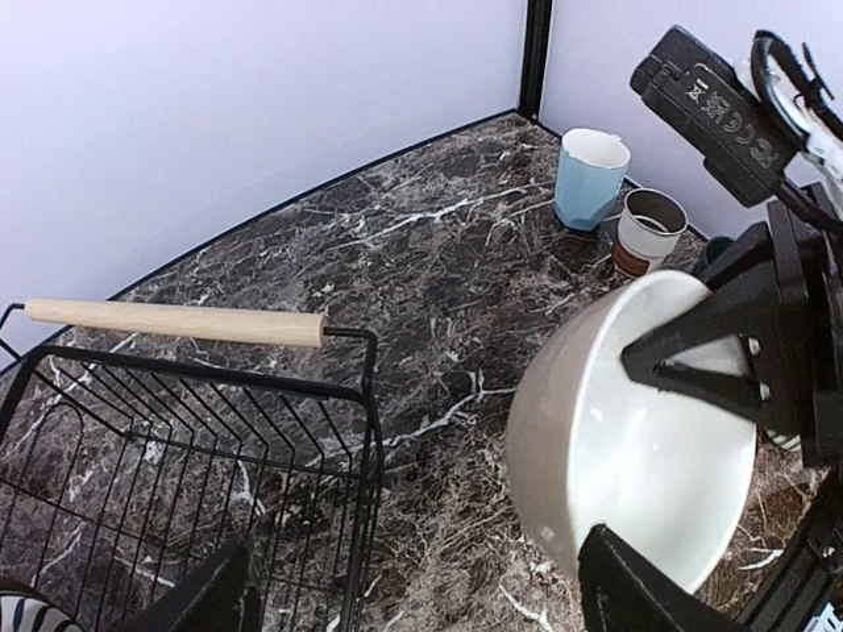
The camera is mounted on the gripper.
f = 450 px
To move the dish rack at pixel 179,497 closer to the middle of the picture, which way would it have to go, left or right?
right
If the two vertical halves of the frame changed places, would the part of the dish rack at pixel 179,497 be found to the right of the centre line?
yes
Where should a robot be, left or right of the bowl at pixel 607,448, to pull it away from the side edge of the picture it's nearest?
left
